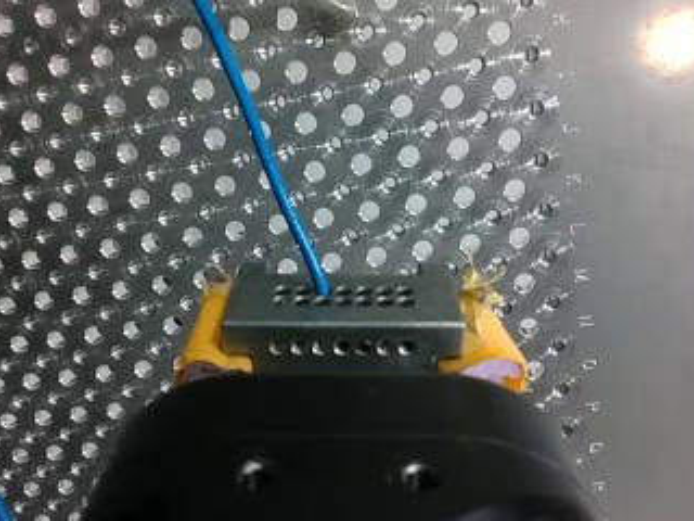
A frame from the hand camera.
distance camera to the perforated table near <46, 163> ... 30.1 cm
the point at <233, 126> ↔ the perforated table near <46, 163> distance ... 8.7 cm
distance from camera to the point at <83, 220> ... 30.7 cm
